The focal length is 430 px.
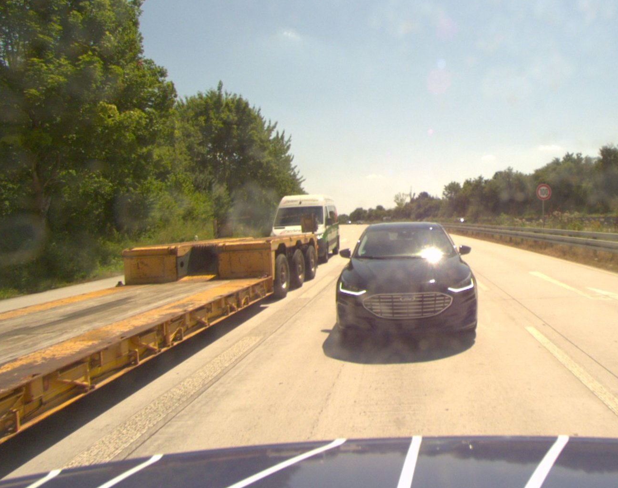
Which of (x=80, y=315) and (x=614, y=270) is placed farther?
(x=614, y=270)

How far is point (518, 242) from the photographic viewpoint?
2055 centimetres

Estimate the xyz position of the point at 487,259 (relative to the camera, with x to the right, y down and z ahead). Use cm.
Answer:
(662, 59, 1497)

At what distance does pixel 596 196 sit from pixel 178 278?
146ft

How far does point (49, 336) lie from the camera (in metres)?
5.60

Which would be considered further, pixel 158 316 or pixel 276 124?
pixel 276 124

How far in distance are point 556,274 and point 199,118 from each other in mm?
31699

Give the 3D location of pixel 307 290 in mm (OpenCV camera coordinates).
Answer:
(81, 1095, 10683)

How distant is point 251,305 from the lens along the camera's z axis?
766cm

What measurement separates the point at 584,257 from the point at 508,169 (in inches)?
2491

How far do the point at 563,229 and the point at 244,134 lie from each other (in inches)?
1128

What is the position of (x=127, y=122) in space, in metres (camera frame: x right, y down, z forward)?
(-5.34, -3.83, 15.11)

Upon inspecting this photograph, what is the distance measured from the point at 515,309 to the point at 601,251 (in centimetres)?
638

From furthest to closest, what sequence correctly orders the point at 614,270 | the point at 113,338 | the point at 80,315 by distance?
1. the point at 614,270
2. the point at 80,315
3. the point at 113,338

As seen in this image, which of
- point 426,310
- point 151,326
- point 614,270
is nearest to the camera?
point 426,310

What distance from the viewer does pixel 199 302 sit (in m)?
7.09

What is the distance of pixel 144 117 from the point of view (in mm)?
18302

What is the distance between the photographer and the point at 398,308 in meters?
4.69

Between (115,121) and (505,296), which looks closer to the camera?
(505,296)

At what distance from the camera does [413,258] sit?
22.6 ft

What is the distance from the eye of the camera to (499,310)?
697cm

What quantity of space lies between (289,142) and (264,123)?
3150 mm

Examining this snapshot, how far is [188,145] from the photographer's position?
34.6 m
